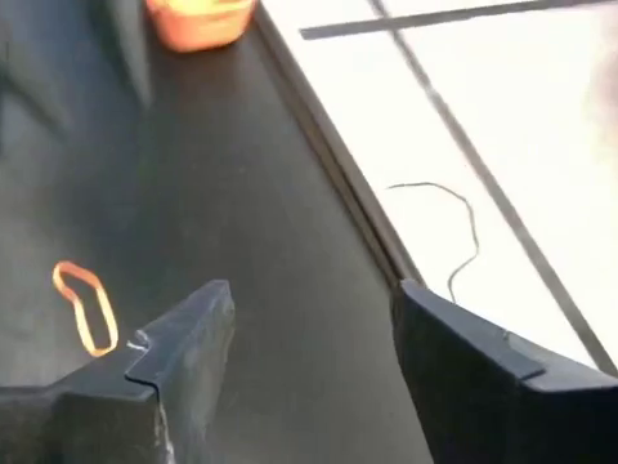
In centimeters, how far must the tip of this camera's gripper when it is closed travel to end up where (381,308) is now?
29.0

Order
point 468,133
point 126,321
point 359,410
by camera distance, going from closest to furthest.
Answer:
point 126,321 < point 359,410 < point 468,133

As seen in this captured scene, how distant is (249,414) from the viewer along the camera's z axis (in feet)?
1.049

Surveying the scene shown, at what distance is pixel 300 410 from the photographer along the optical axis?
1.091 feet

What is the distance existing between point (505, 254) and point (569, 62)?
121.7cm

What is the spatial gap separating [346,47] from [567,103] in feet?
3.538

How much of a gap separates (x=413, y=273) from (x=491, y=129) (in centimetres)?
161.5

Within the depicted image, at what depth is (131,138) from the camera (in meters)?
0.378

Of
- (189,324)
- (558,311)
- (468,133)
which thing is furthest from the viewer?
(468,133)

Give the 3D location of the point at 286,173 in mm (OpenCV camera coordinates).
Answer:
(-23, -57, 413)

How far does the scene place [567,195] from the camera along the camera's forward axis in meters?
1.774

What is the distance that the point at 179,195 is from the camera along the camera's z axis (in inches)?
14.57

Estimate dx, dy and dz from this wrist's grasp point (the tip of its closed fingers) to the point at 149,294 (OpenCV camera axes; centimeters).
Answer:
(-13.1, 3.2, 22.0)

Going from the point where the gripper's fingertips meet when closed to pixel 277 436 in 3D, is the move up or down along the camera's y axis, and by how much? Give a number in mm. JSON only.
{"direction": "down", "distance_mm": 138}

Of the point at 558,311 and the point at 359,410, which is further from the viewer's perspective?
the point at 558,311

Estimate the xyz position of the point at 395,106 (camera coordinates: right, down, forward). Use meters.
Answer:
(0.340, -0.496, 1.686)

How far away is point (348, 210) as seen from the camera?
1.371 ft

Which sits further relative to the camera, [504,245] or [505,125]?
[505,125]

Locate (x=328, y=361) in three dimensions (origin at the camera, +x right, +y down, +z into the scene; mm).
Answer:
(16, 108, 355)

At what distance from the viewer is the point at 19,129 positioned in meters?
0.349

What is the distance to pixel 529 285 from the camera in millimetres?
1541

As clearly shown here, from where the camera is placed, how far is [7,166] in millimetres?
333

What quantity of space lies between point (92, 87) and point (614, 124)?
2.342m

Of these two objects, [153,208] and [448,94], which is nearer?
[153,208]

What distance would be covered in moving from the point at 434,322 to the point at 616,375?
1.807 metres

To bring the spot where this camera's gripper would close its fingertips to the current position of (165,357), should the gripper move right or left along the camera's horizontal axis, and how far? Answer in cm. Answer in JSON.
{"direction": "left", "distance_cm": 2.5}

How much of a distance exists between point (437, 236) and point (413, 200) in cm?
15.0
